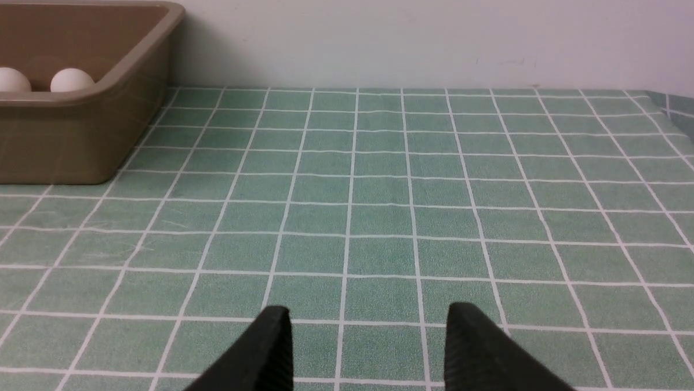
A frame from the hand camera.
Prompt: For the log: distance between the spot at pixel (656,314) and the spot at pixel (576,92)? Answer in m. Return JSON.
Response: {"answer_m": 0.31}

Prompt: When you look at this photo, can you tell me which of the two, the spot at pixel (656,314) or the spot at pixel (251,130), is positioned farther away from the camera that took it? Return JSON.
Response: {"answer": "spot at pixel (251,130)"}

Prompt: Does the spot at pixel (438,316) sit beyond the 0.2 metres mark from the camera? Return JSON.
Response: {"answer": true}

